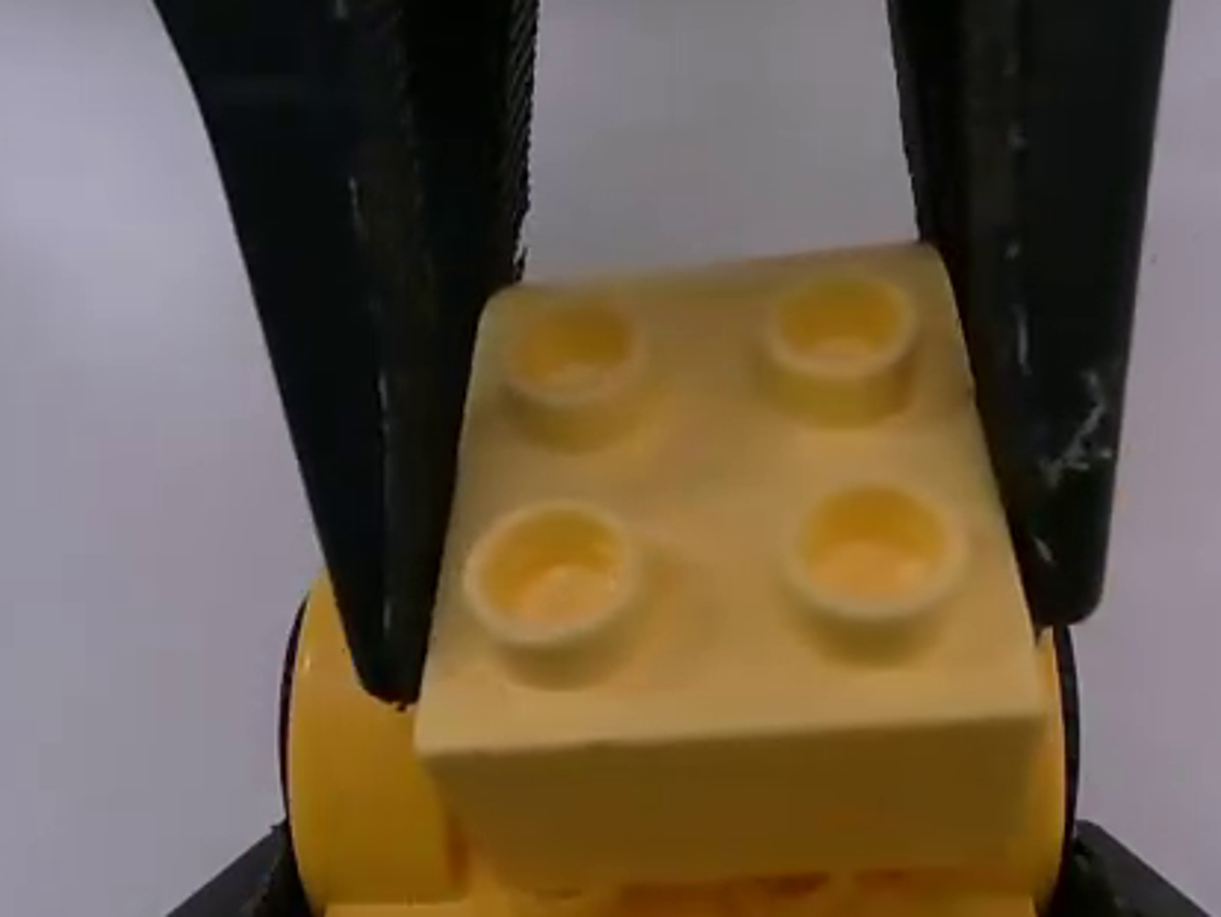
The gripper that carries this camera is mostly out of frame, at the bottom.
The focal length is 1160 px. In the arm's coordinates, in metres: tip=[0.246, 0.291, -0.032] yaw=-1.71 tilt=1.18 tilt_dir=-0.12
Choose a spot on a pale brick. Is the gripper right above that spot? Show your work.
Pale brick: pixel (718, 549)
Going straight down, the gripper lands at: (687, 897)
Gap right in the image ≈ 0.004 m
Gap up in the image ≈ 0.005 m
Image right, in the arm's axes = (cos(yaw), sin(yaw)) = (cos(-1.71), sin(-1.71)) = (-0.139, -0.990)
Image up, in the arm's axes = (-sin(yaw), cos(yaw)) = (0.990, -0.139)
Move = gap right × image right + gap up × image up = 0.004 × (-0.139, -0.990) + 0.005 × (0.990, -0.139) = (0.004, -0.005) m
New position = tip + move = (0.246, 0.291) + (0.004, -0.005) = (0.250, 0.286) m
Distance to move = √(0.004² + (-0.005)²) = 0.006 m
Lined up (within 0.02 m)? 0.006 < 0.02, so yes
